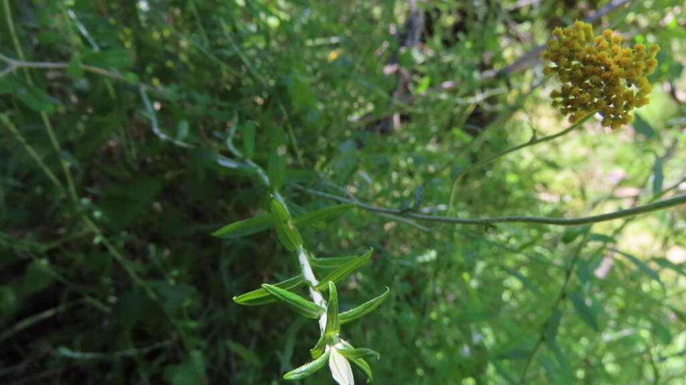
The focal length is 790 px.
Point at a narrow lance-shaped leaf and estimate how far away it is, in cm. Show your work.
Location: (265, 295)
Edge pixels: (236, 302), (304, 279)
Apparent size = √((304 - 236)² + (302 - 279)²) = 72 px
Physical size ≈ 2.9 cm
Depth = focal length × physical size / apparent size = 790 × 2.9 / 72 = 31.8 cm
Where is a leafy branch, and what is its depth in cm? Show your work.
Location: (307, 274)
Edge pixels: (142, 94), (354, 381)
Apparent size = √((354 - 142)² + (381 - 94)²) = 357 px
Physical size ≈ 14.1 cm
Depth = focal length × physical size / apparent size = 790 × 14.1 / 357 = 31.2 cm
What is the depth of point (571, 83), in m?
0.372
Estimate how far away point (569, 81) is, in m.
0.372
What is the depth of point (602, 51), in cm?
36.2
